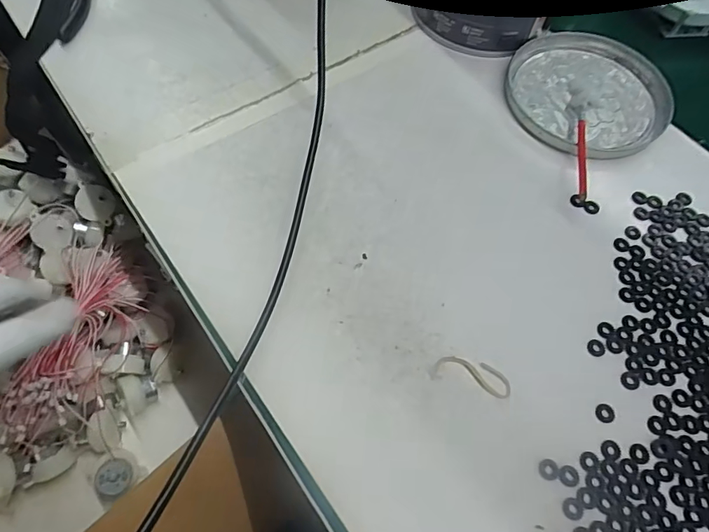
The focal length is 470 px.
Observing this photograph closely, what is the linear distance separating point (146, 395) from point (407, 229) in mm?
257

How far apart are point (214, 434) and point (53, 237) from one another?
237 millimetres

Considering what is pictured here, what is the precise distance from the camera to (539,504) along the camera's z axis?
0.813ft

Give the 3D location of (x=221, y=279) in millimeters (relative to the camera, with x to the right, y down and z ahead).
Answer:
(-85, 9, 300)

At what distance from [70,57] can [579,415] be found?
1.504 feet

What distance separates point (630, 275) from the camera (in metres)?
0.314

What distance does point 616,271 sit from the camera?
31.5 centimetres

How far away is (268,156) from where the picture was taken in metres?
0.344

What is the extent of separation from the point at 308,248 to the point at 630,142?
26.6 centimetres

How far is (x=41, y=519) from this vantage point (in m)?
0.366

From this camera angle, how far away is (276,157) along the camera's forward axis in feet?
1.127

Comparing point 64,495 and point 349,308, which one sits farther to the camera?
point 64,495

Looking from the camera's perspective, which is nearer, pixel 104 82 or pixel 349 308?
pixel 349 308

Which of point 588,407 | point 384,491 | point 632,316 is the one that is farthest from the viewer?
point 632,316

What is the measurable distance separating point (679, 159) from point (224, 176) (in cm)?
33.9

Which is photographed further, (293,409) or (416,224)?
(416,224)

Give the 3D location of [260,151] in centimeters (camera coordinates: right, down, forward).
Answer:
(-7.0, -8.5, 34.7)

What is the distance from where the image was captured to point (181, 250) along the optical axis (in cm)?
30.7

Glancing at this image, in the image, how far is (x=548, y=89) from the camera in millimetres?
391

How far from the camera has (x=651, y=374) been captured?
0.283 m

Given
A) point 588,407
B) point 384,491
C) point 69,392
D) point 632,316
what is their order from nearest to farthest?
point 384,491
point 588,407
point 632,316
point 69,392

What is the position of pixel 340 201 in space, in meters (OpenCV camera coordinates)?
(-0.010, -0.045, 0.332)
